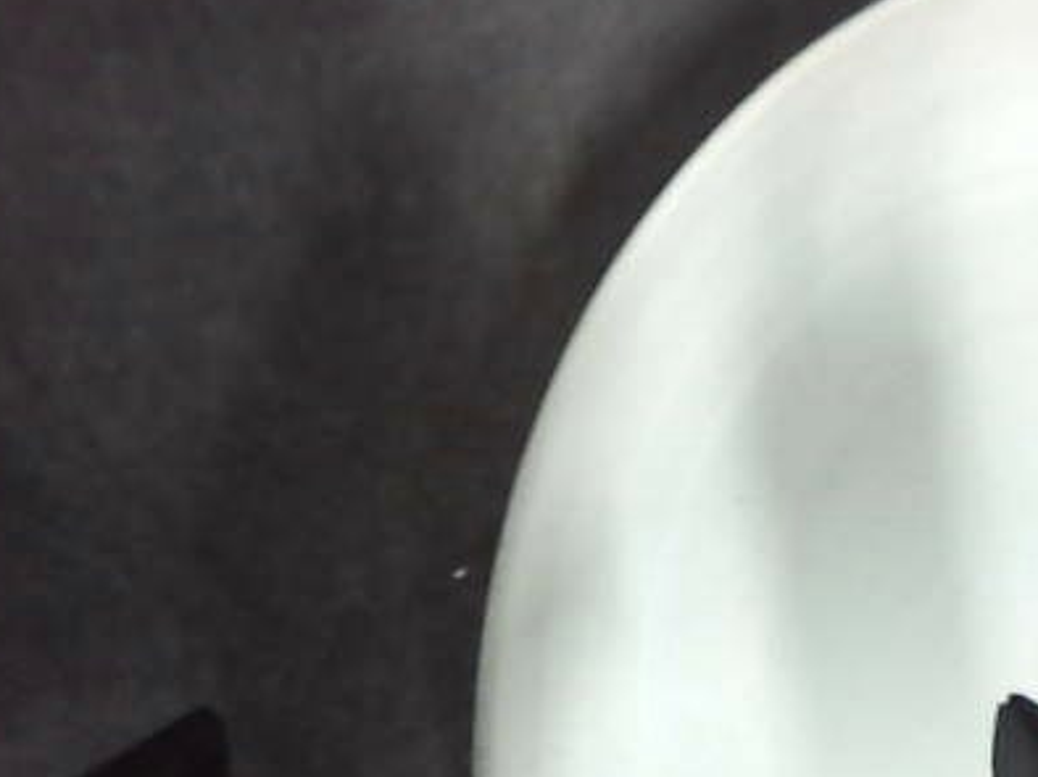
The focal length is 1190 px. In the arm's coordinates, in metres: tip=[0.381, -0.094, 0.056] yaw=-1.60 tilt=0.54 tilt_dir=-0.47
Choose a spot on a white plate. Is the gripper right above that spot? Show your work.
White plate: pixel (1007, 367)
Going straight down, the gripper lands at: (590, 722)
Gap right in the image: about 0.064 m
Gap up in the image: about 0.048 m
Image right, in the arm's axes = (cos(yaw), sin(yaw)) = (cos(-1.60), sin(-1.60)) = (-0.029, -1.000)
Image up, in the arm's axes = (-sin(yaw), cos(yaw)) = (1.000, -0.029)
Move = gap right * image right + gap up * image up = 0.064 * (-0.029, -1.000) + 0.048 * (1.000, -0.029) = (0.046, -0.065) m
New position = tip + move = (0.381, -0.094) + (0.046, -0.065) = (0.427, -0.159) m
Distance to move = sqrt(0.046^2 + (-0.065)^2) = 0.080 m
Lined up (within 0.02 m)? 0.080 >= 0.02, so no
